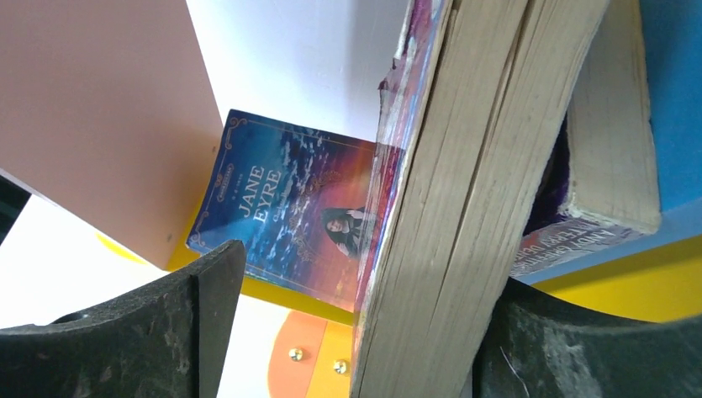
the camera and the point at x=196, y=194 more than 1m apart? No
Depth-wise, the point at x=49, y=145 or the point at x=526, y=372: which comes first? The point at x=526, y=372
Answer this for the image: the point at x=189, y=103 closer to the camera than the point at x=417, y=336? No
